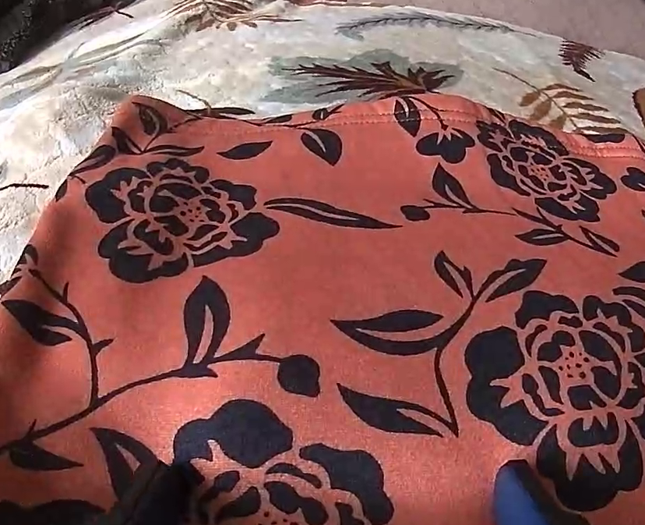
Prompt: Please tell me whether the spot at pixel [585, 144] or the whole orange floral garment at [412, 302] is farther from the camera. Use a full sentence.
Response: Of the spot at pixel [585, 144] and the whole orange floral garment at [412, 302], the one farther from the camera is the spot at pixel [585, 144].

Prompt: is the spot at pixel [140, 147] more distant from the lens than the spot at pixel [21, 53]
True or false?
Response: False

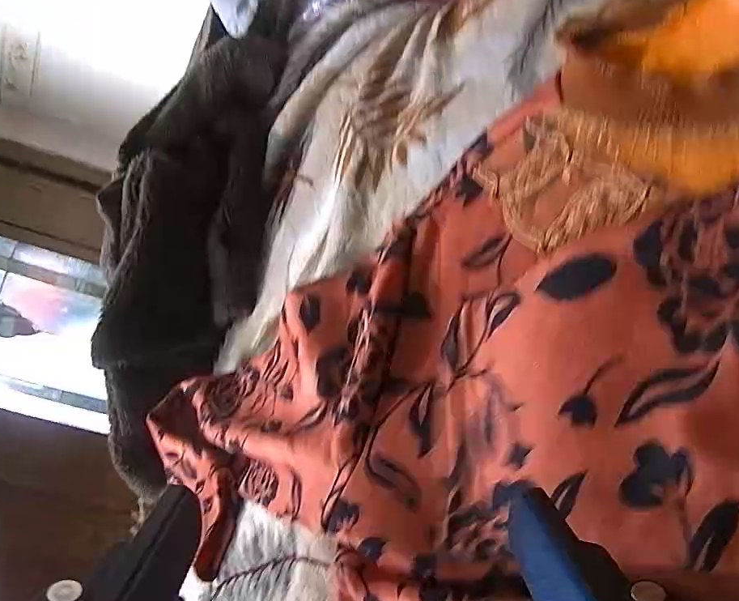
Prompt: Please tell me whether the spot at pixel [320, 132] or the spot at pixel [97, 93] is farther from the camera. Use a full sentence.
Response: Of the spot at pixel [320, 132] and the spot at pixel [97, 93], the one farther from the camera is the spot at pixel [97, 93].

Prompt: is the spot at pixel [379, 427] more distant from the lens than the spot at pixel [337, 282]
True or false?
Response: False

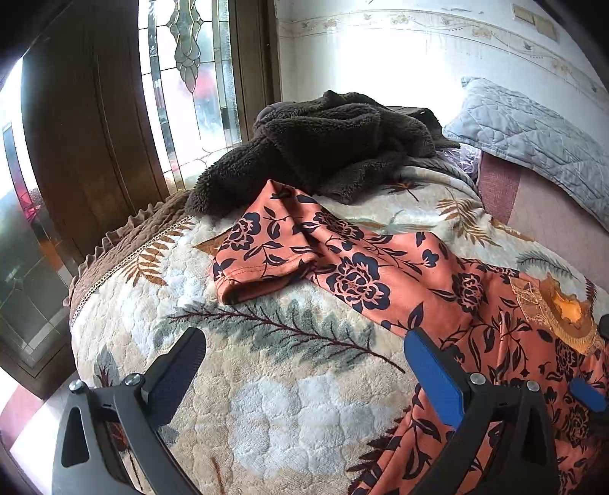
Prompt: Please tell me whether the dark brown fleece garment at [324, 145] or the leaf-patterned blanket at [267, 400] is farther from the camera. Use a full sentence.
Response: Of the dark brown fleece garment at [324, 145] and the leaf-patterned blanket at [267, 400], the one farther from the camera is the dark brown fleece garment.

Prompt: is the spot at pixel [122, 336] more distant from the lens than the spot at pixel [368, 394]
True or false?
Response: True

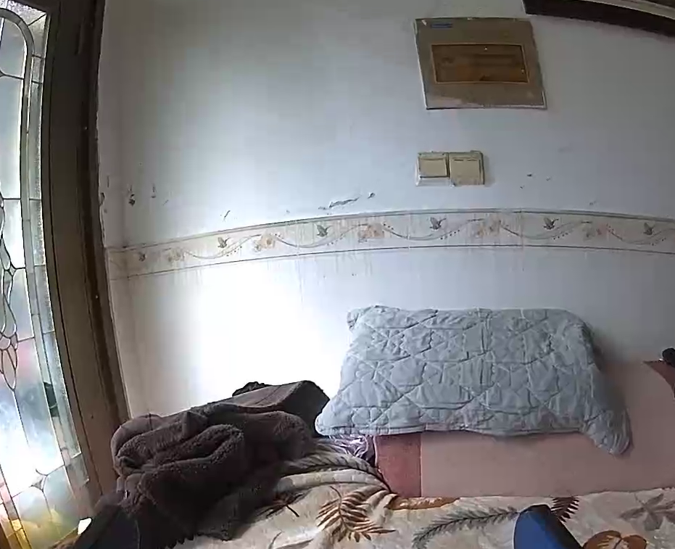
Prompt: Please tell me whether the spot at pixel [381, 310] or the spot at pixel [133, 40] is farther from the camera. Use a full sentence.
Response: Of the spot at pixel [381, 310] and the spot at pixel [133, 40], the one farther from the camera is the spot at pixel [133, 40].

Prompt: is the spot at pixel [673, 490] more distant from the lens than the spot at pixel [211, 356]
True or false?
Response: False

